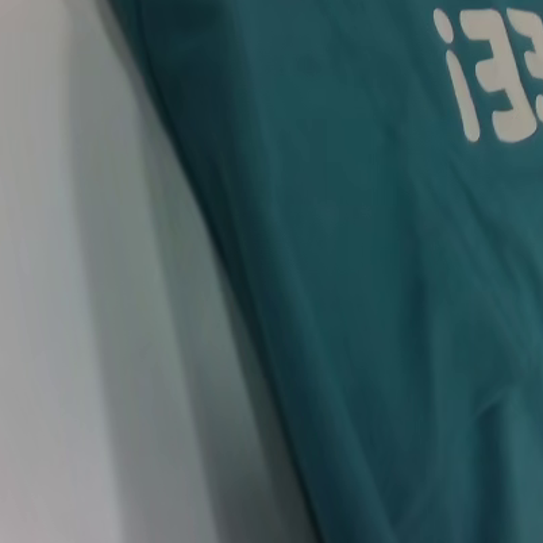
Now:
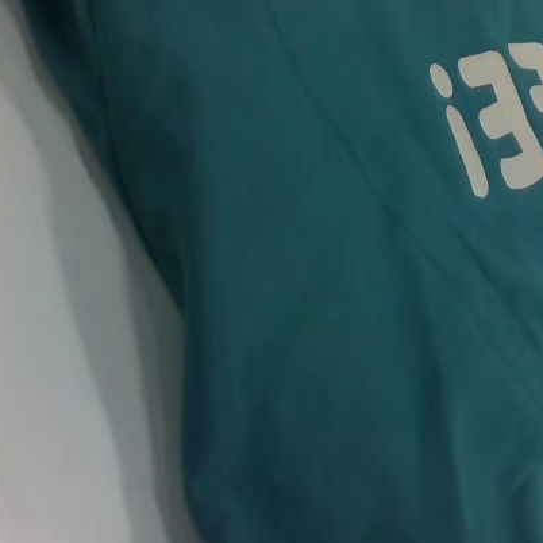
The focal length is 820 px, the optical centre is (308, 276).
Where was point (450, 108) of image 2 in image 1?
[450, 53]
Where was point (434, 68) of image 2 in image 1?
[437, 13]
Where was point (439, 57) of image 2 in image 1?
[443, 4]
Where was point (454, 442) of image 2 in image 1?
[432, 352]
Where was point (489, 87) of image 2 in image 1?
[487, 42]
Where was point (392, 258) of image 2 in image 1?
[387, 174]
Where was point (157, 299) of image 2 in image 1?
[164, 164]
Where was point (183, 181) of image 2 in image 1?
[200, 50]
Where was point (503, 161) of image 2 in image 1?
[495, 113]
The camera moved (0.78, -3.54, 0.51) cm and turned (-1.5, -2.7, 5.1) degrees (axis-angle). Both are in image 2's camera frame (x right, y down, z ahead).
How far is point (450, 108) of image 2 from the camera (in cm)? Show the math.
Same point in image 1: (450, 53)
Lens distortion: small
With the camera's turn undone = (450, 53) rotated by (1.5, 2.7, -5.1) degrees = (470, 14)
Disparity in y = 14 - 108 = -94 px
Pixels from centre = 14 - 276 = -262 px
Depth = (focal length * move down - pixels from centre * move ahead) / disparity = (820 * (-3.54) - (-262) * 0.51) / (-94) = (-2902.8 - (-133.62)) / (-94) = -2769.18 / (-94) = 29.5 cm
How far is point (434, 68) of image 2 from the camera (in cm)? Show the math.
Same point in image 1: (437, 13)
Lens distortion: small
With the camera's turn undone = (437, 13) rotated by (1.5, 2.7, -5.1) degrees = (453, -25)
Disparity in y = -25 - 68 = -93 px
Pixels from centre = -25 - 276 = -301 px
Depth = (focal length * move down - pixels from centre * move ahead) / disparity = (820 * (-3.54) - (-301) * 0.51) / (-93) = (-2902.8 - (-153.51)) / (-93) = -2749.29 / (-93) = 29.6 cm
